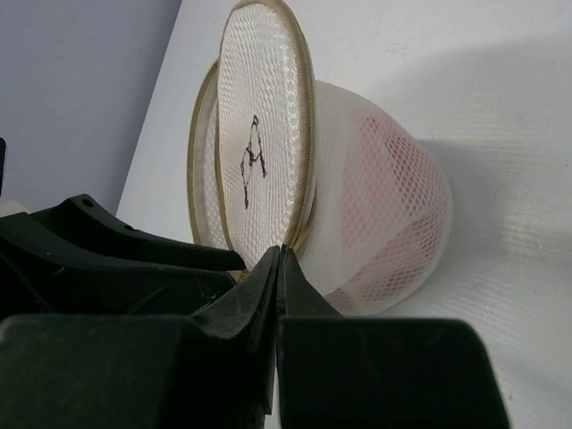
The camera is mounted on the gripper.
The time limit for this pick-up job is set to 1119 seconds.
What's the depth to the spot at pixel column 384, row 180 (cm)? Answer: 18.6cm
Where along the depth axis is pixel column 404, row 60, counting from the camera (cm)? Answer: 31.5cm
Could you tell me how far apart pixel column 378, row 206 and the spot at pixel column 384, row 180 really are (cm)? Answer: 1.5cm
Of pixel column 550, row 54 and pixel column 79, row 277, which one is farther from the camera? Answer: pixel column 550, row 54
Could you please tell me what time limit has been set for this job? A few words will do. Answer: 1119 seconds
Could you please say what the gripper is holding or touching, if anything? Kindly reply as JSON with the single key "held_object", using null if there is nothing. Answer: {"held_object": "white mesh bag with a tan rim"}
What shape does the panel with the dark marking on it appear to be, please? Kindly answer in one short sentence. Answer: The panel appears to be a long oval.
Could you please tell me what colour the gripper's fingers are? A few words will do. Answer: Black
